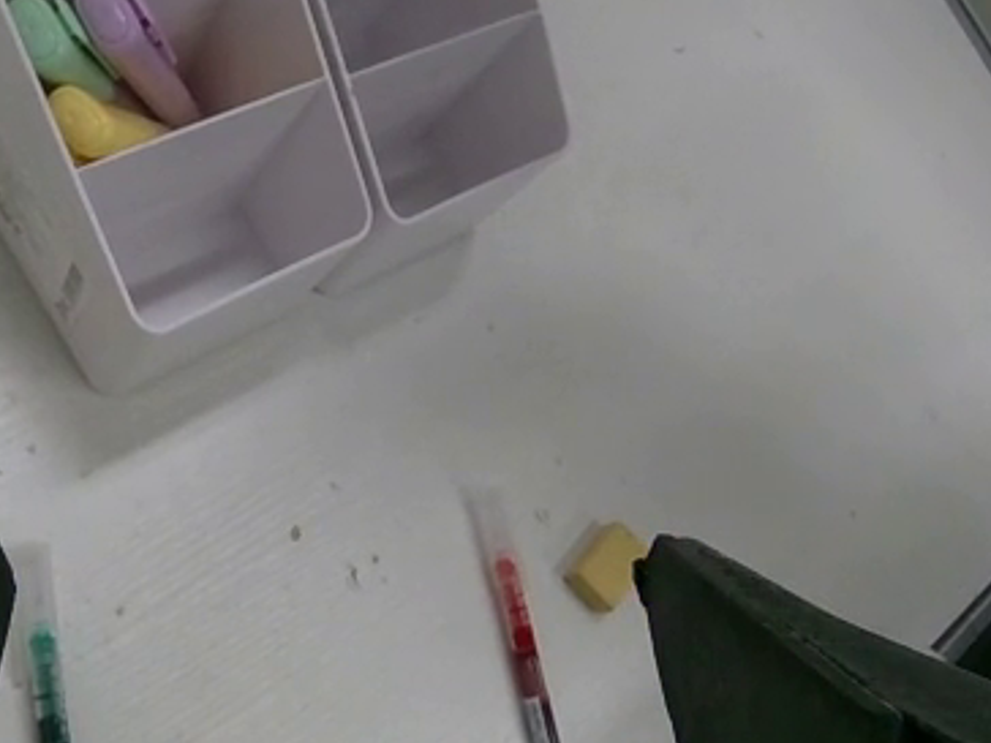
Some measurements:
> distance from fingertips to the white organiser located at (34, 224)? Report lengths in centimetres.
The Euclidean distance from the gripper fingertips to the white organiser located at (34, 224) is 23.6 centimeters.
